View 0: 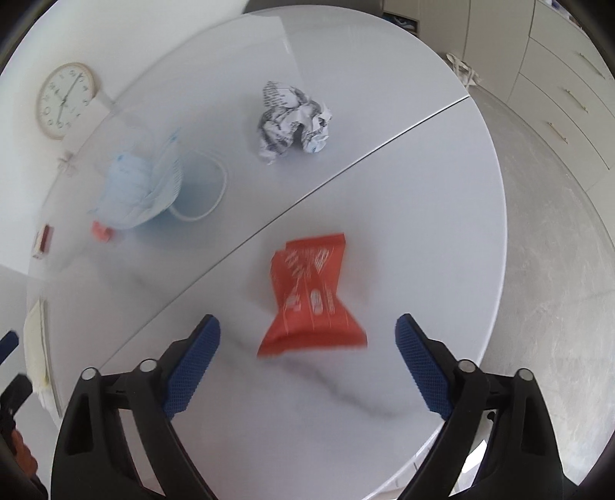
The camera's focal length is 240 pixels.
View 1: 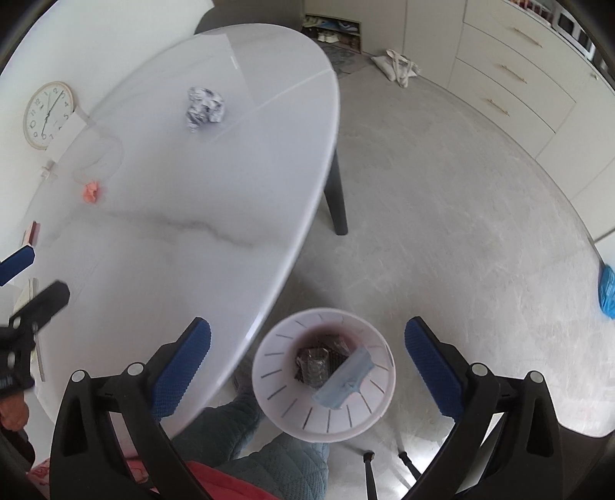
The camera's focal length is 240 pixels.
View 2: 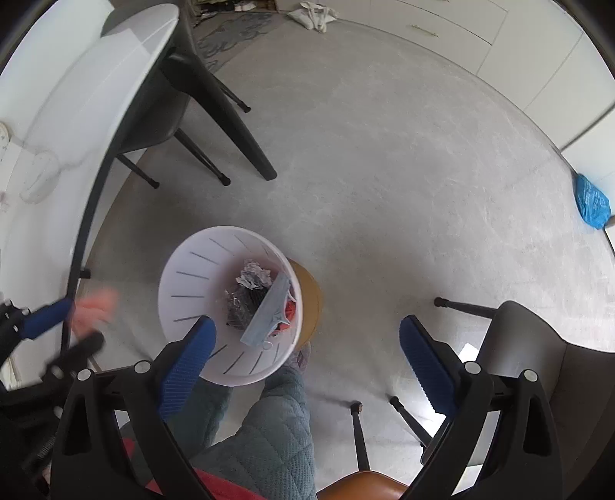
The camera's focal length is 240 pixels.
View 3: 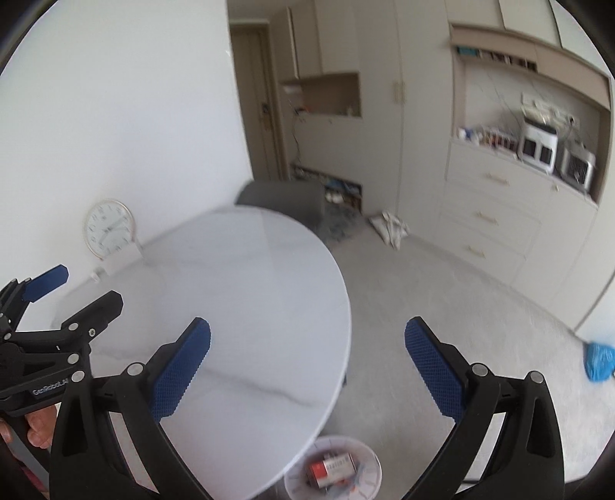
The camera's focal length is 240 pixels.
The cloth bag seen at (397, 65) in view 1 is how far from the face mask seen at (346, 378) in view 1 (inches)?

approx. 74.2 inches

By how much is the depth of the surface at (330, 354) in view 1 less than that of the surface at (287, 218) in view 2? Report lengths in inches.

15.1 inches

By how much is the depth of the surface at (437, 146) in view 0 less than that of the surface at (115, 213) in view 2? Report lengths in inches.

34.3 inches

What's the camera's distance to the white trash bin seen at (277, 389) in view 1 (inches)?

approx. 17.3 inches

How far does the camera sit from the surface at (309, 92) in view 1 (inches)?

approx. 10.5 inches

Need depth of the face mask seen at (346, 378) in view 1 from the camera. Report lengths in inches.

approx. 18.5 inches

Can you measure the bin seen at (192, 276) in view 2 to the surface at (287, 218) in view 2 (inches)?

approx. 21.3 inches

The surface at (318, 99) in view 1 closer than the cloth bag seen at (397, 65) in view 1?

yep

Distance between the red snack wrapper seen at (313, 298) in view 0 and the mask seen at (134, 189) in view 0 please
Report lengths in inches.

approx. 9.0 inches

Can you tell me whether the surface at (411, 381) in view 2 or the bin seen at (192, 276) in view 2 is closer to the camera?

the bin seen at (192, 276) in view 2

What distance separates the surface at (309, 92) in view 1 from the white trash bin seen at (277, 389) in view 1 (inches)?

approx. 21.2 inches

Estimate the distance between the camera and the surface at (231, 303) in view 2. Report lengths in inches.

approx. 18.8 inches

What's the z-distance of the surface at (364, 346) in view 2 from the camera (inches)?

approx. 32.2 inches

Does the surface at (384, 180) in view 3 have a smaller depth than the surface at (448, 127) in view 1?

nope

